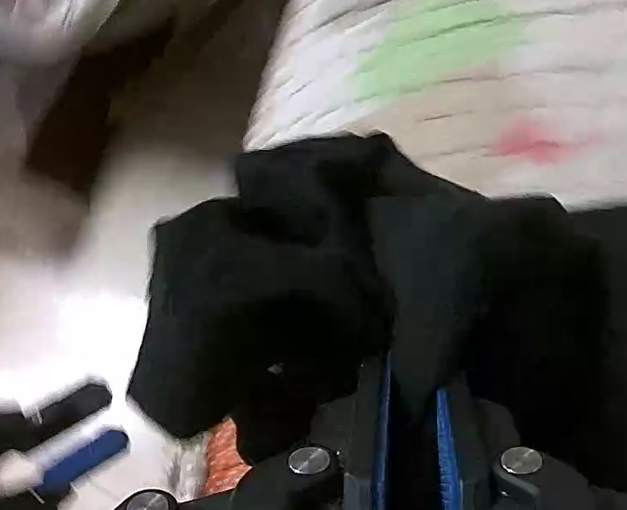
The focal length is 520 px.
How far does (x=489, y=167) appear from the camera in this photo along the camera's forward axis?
227mm

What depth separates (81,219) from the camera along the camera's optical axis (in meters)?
1.135

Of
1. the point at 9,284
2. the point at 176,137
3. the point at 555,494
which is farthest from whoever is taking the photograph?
the point at 9,284

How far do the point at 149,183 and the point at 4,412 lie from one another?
0.889 meters

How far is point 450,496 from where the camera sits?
72 millimetres

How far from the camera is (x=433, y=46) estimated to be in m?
0.278

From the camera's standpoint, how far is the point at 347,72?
309mm

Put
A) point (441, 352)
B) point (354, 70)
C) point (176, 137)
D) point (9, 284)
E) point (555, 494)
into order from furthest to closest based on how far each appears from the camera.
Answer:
point (9, 284)
point (176, 137)
point (354, 70)
point (441, 352)
point (555, 494)

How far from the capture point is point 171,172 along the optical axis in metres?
1.009

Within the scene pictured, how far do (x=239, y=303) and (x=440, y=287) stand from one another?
4.3 centimetres

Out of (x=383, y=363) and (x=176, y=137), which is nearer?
(x=383, y=363)

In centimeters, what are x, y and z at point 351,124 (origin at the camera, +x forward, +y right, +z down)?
(28.6, 2.0, -7.3)

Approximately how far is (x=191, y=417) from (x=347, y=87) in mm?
235

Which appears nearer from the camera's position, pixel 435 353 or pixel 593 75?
pixel 435 353

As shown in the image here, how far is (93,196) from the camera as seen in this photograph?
3.781 feet

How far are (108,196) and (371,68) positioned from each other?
3.147 feet

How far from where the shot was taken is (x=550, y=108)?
0.735 ft

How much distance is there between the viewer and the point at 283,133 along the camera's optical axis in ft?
1.063

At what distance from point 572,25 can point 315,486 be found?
0.262m

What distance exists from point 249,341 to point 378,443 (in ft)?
0.138

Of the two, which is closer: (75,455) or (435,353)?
(435,353)

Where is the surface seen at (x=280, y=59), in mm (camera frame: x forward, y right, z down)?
(374, -28, -145)

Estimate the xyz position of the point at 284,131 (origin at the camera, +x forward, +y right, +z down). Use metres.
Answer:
(0.325, -0.019, -0.077)
